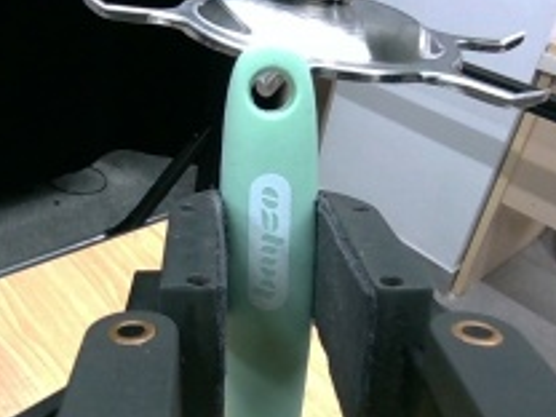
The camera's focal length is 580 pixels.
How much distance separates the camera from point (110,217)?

169.7 centimeters or so.

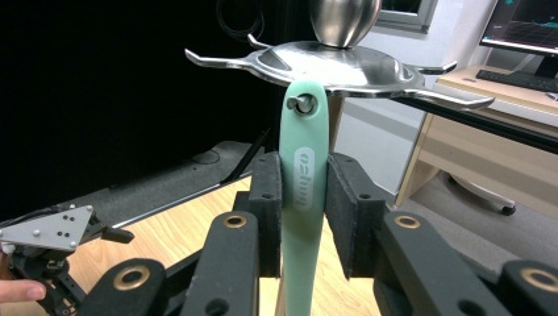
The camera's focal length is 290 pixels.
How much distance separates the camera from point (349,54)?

12.2 centimeters or so.

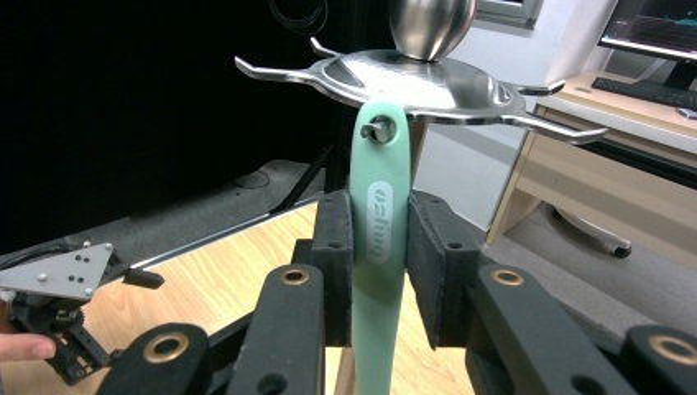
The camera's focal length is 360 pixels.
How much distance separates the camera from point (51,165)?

113.8 centimeters or so.

